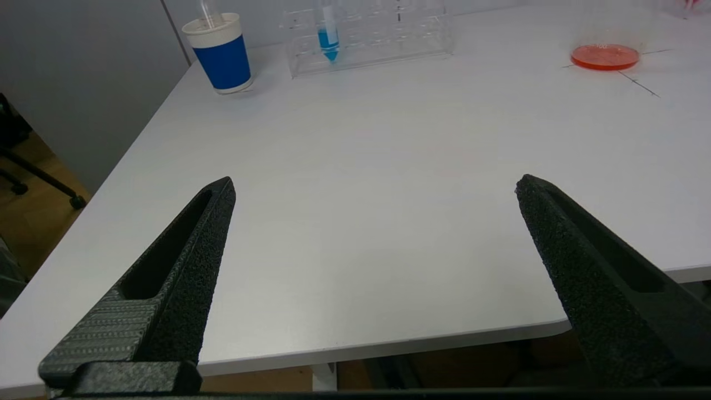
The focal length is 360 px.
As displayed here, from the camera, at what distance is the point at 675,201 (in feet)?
0.86

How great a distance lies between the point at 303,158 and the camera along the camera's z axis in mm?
372

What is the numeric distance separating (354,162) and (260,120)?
0.531 feet

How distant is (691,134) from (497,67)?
0.22 meters

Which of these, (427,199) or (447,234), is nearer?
(447,234)

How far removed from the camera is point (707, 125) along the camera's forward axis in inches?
12.60

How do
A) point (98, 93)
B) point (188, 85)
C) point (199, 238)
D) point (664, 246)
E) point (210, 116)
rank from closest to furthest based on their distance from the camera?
point (199, 238) < point (664, 246) < point (210, 116) < point (188, 85) < point (98, 93)

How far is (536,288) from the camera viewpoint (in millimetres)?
228

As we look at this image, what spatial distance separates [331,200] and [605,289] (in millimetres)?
251

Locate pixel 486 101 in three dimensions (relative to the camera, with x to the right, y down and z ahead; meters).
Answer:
(0.152, -0.108, 0.404)

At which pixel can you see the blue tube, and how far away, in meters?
[329, 36], 0.517 meters

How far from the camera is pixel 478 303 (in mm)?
226

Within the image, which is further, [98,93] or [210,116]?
[98,93]

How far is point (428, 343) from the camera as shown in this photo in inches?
8.53

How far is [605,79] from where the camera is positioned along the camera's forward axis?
40.1cm

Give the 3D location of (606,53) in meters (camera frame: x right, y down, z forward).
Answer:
(0.300, -0.170, 0.419)

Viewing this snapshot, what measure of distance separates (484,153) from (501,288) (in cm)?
14.7

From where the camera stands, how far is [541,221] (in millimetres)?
108
